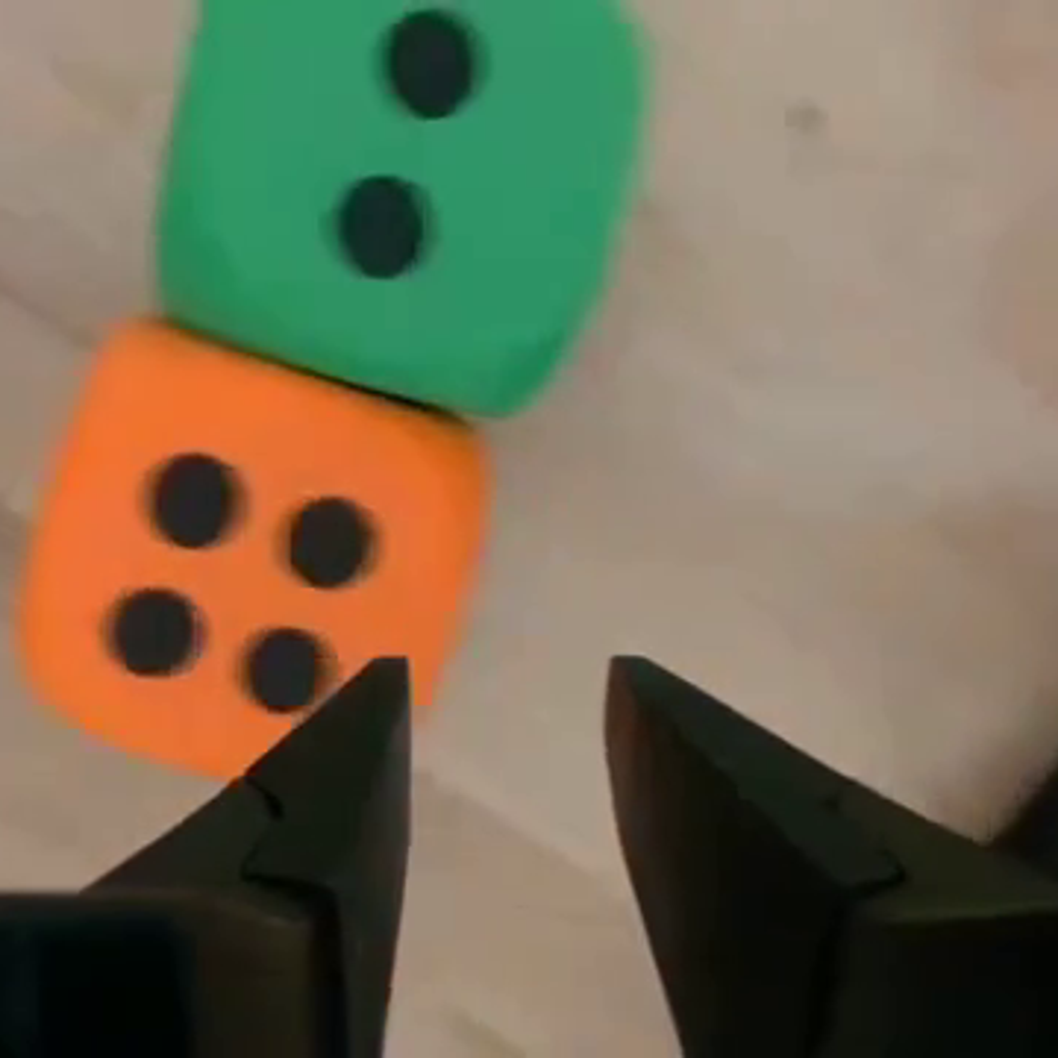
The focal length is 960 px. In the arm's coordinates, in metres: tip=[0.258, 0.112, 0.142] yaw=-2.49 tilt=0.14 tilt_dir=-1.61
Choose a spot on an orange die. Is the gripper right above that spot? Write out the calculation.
Orange die: pixel (254, 551)
Spot straight below the gripper: (441, 555)
Offset right in the image ~ -0.032 m
Offset up in the image ~ 0.003 m
Image right, in the arm's axes = (cos(yaw), sin(yaw)) = (cos(-2.49), sin(-2.49)) = (-0.795, -0.606)
Image up, in the arm's axes = (-sin(yaw), cos(yaw)) = (0.606, -0.795)
Move = offset right * image right + offset up * image up = -0.032 * (-0.795, -0.606) + 0.003 * (0.606, -0.795) = (0.027, 0.017) m
Goal = tip + move = (0.258, 0.112) + (0.027, 0.017) = (0.285, 0.129) m
Length of the move = sqrt(0.027**2 + 0.017**2) = 0.032 m
Lined up (within 0.02 m)? 0.032 >= 0.02, so no
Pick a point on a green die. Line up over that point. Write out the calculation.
Green die: pixel (395, 180)
Spot straight below the gripper: (441, 555)
Offset right in the image ~ -0.008 m
Offset up in the image ~ 0.062 m
Image right, in the arm's axes = (cos(yaw), sin(yaw)) = (cos(-2.49), sin(-2.49)) = (-0.795, -0.606)
Image up, in the arm's axes = (-sin(yaw), cos(yaw)) = (0.606, -0.795)
Move = offset right * image right + offset up * image up = -0.008 * (-0.795, -0.606) + 0.062 * (0.606, -0.795) = (0.044, -0.044) m
Goal = tip + move = (0.258, 0.112) + (0.044, -0.044) = (0.302, 0.068) m
Length of the move = sqrt(0.044**2 + (-0.044)**2) = 0.062 m
Lined up before the move (within 0.02 m)? 0.062 >= 0.02, so no
